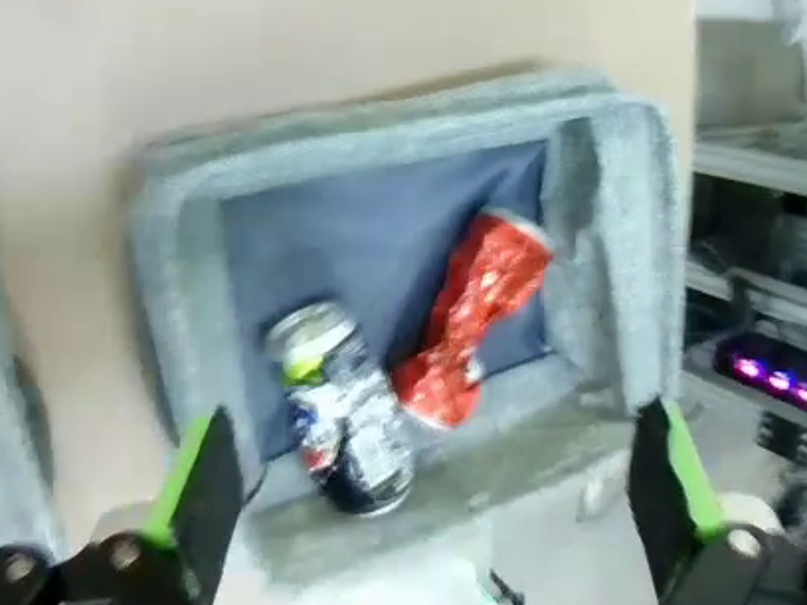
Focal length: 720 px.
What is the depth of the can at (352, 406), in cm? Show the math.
Real span ~ 5.5 cm
Edges: (295, 425), (393, 393)
Apparent span = sqrt((393 - 295)**2 + (425 - 393)**2) = 103 px
Distance = focal length * real span / apparent span = 720 * 5.5 / 103 = 38.4 cm
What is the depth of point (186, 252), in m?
0.340
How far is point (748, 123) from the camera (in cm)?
199.1
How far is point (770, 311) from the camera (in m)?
1.371
